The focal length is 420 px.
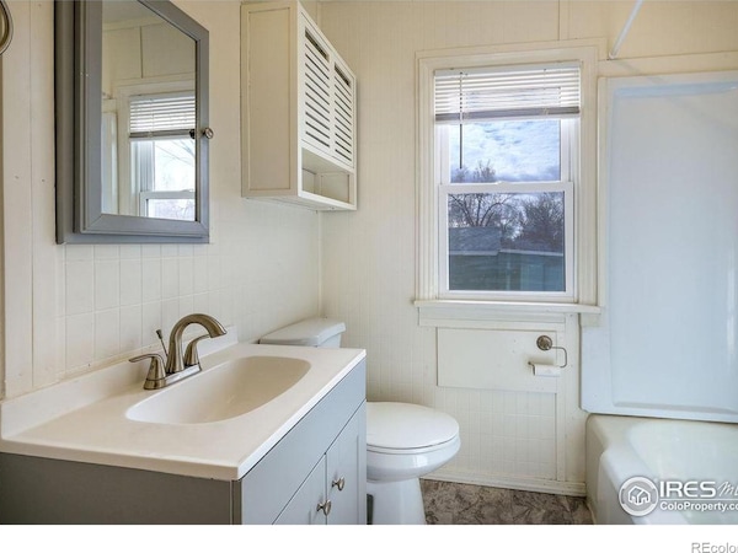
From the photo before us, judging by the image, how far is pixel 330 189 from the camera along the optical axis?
6.89 ft

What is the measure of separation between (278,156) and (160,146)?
41 centimetres

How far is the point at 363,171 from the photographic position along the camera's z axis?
210 centimetres

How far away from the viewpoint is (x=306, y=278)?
6.68ft

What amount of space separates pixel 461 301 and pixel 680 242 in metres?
0.98

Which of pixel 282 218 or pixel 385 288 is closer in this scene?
pixel 282 218

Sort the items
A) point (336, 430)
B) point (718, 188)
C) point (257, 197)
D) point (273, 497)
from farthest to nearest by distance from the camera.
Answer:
point (718, 188), point (257, 197), point (336, 430), point (273, 497)

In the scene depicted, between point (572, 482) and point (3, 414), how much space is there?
6.91 ft

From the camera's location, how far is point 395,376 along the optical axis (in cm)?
210

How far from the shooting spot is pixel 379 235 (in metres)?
2.10

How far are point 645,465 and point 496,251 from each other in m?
1.05

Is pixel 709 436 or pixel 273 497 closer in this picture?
pixel 273 497

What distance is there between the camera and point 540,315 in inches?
75.7

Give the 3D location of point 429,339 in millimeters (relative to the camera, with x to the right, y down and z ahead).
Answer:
(302, 313, 2055)

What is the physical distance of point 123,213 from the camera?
0.97m

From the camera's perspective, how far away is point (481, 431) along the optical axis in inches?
79.4

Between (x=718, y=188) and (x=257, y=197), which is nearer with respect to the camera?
(x=257, y=197)

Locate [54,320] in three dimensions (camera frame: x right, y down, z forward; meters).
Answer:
(-0.63, 0.09, 0.85)

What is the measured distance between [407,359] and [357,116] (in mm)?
1250

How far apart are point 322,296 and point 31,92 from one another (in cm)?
151

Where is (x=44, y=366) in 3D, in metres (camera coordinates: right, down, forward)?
(-0.64, 0.18, 0.83)

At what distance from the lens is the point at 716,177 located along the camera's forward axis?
177 cm

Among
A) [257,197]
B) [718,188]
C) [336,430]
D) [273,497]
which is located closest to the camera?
[273,497]
